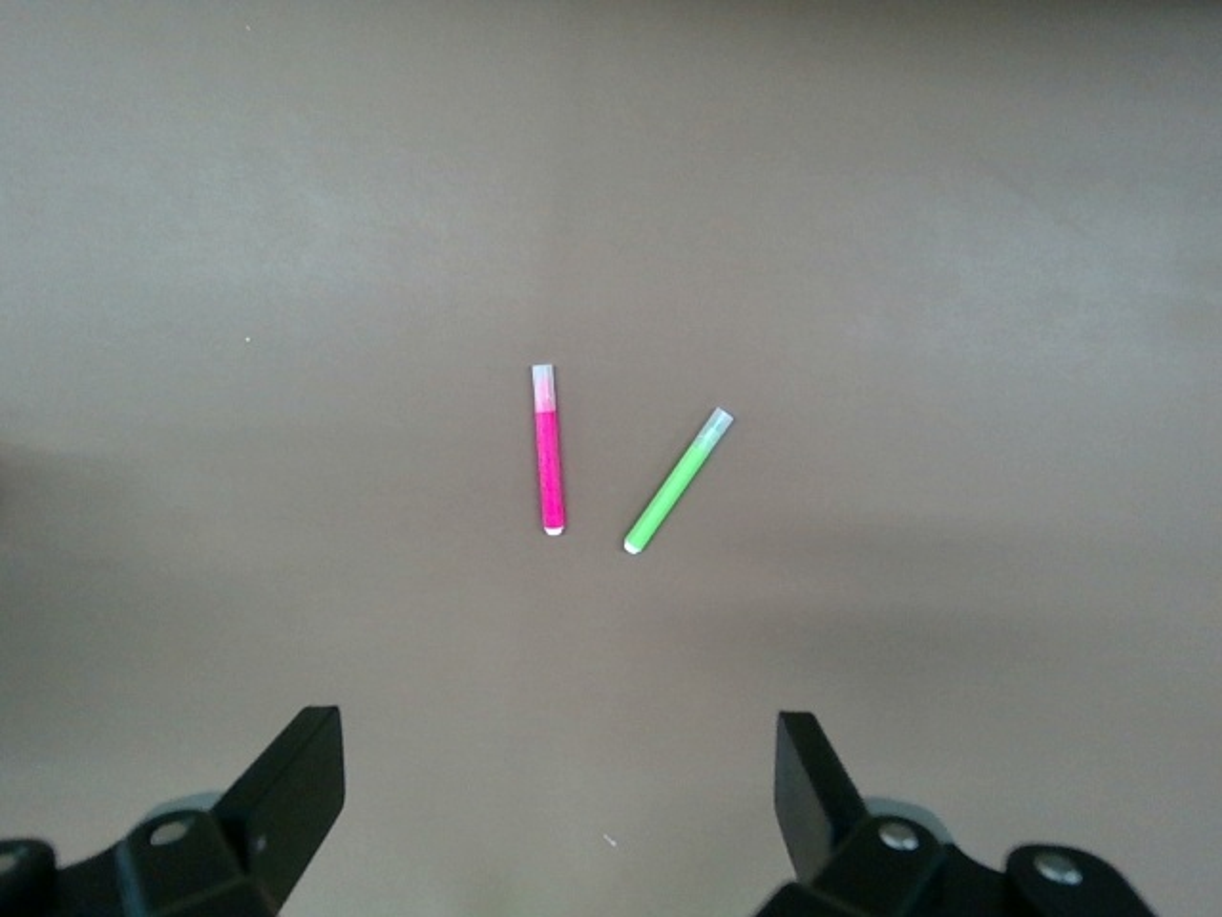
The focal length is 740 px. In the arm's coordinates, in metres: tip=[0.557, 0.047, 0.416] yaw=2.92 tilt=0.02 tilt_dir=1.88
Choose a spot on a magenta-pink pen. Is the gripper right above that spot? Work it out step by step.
Magenta-pink pen: pixel (545, 373)
Going straight down, the gripper lands at: (592, 468)
Error right in the image: about -0.035 m
Error up in the image: about 0.075 m
Image right, in the arm's axes = (cos(yaw), sin(yaw)) = (cos(2.92), sin(2.92)) = (-0.976, 0.220)
Image up, in the arm's axes = (-sin(yaw), cos(yaw)) = (-0.220, -0.976)
Move = error right * image right + error up * image up = -0.035 * (-0.976, 0.220) + 0.075 * (-0.220, -0.976) = (0.018, -0.081) m
Goal = tip + move = (0.557, 0.047) + (0.018, -0.081) = (0.575, -0.034) m
Length of the move = sqrt(0.018^2 + (-0.081)^2) = 0.083 m
Lined up (within 0.02 m)? 0.083 >= 0.02, so no
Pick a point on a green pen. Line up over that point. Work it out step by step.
Green pen: pixel (697, 453)
Going straight down, the gripper lands at: (592, 468)
Error right in the image: about 0.082 m
Error up in the image: about 0.011 m
Image right, in the arm's axes = (cos(yaw), sin(yaw)) = (cos(2.92), sin(2.92)) = (-0.976, 0.220)
Image up, in the arm's axes = (-sin(yaw), cos(yaw)) = (-0.220, -0.976)
Move = error right * image right + error up * image up = 0.082 * (-0.976, 0.220) + 0.011 * (-0.220, -0.976) = (-0.082, 0.007) m
Goal = tip + move = (0.557, 0.047) + (-0.082, 0.007) = (0.475, 0.054) m
Length of the move = sqrt((-0.082)^2 + 0.007^2) = 0.082 m
Lined up before the move (within 0.02 m)? 0.082 >= 0.02, so no
